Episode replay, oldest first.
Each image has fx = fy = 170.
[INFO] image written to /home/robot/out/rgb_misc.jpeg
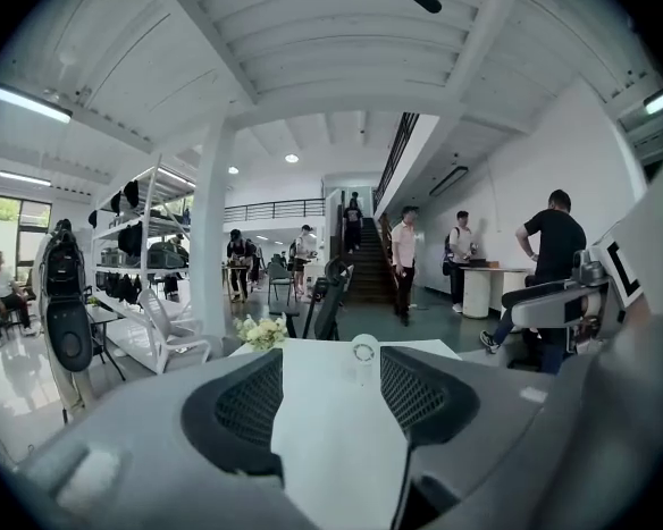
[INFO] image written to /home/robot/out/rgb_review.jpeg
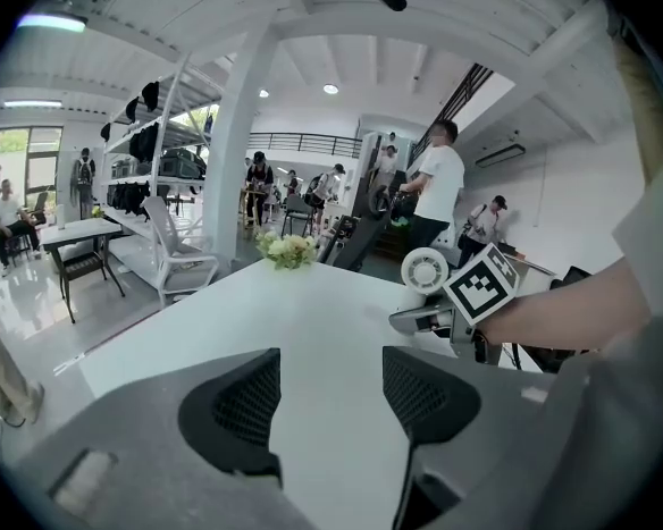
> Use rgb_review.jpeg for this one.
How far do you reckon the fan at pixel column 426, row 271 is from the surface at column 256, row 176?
3.17m.
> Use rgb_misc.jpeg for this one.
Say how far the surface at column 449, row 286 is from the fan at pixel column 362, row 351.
4.16m.
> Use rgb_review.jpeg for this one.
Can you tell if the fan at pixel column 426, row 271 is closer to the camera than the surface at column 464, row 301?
No.
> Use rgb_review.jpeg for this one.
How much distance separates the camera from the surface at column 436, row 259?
0.24m.
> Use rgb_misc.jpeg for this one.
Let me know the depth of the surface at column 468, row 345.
1.41m.
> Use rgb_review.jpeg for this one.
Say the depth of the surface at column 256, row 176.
2.62m.
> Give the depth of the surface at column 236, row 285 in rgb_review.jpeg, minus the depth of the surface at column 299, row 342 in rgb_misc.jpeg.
-0.31m.
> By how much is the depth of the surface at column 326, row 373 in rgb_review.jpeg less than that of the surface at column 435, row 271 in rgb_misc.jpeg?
4.02m.
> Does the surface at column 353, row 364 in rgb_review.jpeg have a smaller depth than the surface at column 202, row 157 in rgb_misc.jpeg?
Yes.
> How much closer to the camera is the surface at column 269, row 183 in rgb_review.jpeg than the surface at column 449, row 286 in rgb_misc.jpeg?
0.76m.
